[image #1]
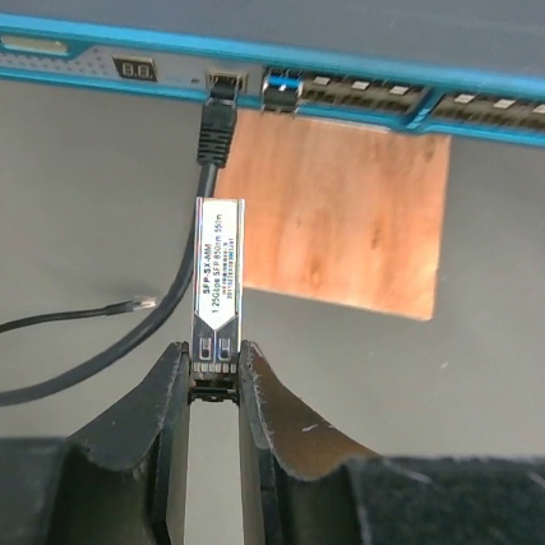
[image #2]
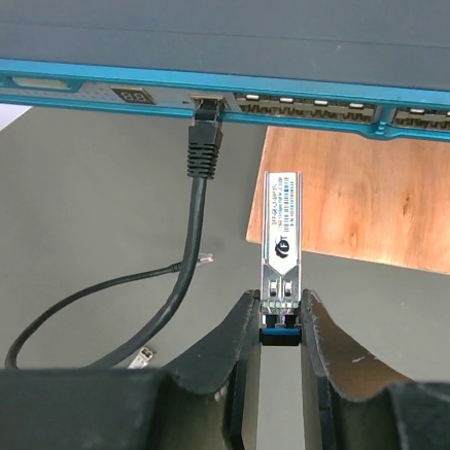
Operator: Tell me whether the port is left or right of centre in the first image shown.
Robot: left
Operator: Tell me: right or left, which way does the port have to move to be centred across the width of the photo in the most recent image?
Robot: left
